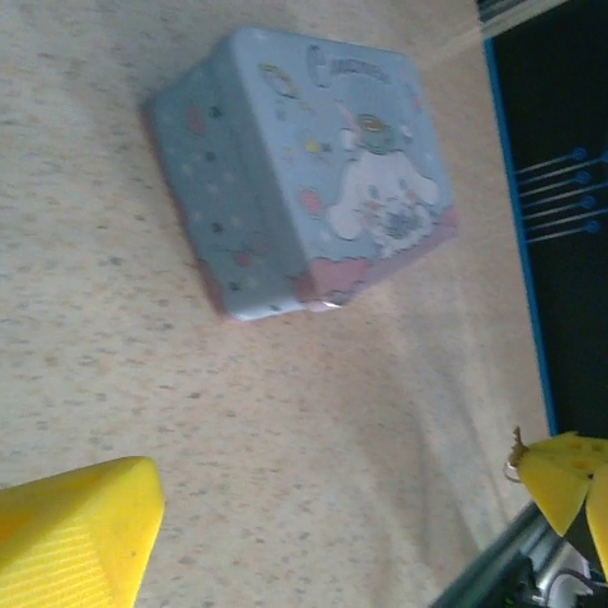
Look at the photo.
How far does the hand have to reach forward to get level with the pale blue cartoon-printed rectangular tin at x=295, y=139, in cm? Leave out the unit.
16.4

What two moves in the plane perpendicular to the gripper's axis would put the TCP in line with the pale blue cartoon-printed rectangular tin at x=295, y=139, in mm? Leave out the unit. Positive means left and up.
37, 37

